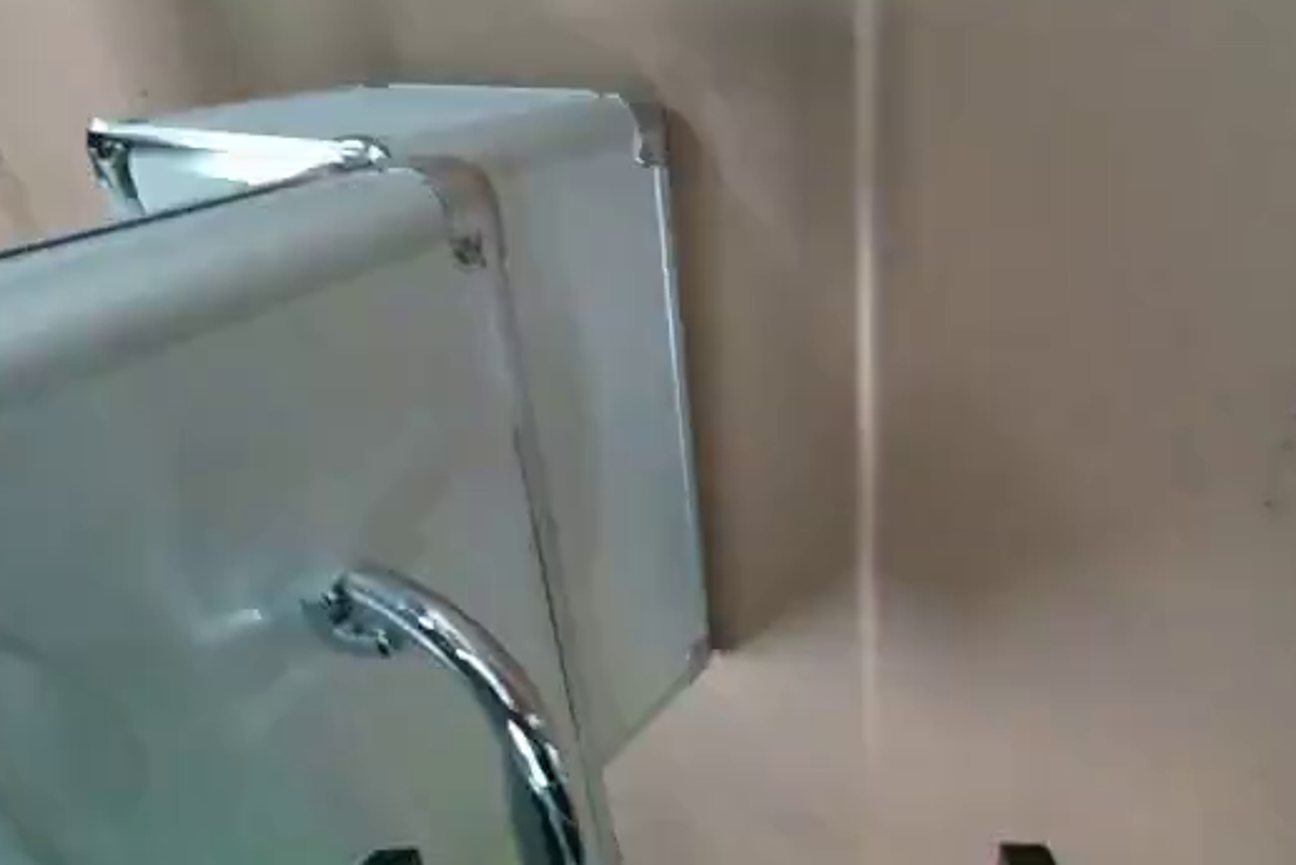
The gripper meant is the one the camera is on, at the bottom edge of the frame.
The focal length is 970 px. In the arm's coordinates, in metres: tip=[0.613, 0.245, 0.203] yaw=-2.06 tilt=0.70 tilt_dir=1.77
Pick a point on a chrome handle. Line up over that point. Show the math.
Chrome handle: pixel (372, 610)
Going straight down, the gripper lands at: (1093, 414)
Gap right in the image ≈ -0.098 m
Gap up in the image ≈ 0.003 m
Image right, in the arm's axes = (cos(yaw), sin(yaw)) = (cos(-2.06), sin(-2.06)) = (-0.470, -0.883)
Image up, in the arm's axes = (-sin(yaw), cos(yaw)) = (0.883, -0.470)
Move = gap right × image right + gap up × image up = -0.098 × (-0.470, -0.883) + 0.003 × (0.883, -0.470) = (0.049, 0.085) m
Goal = tip + move = (0.613, 0.245) + (0.049, 0.085) = (0.662, 0.330) m
Distance to move = √(0.049² + 0.085²) = 0.098 m
Lined up before moving (within 0.02 m)? 0.098 ≥ 0.02, so no
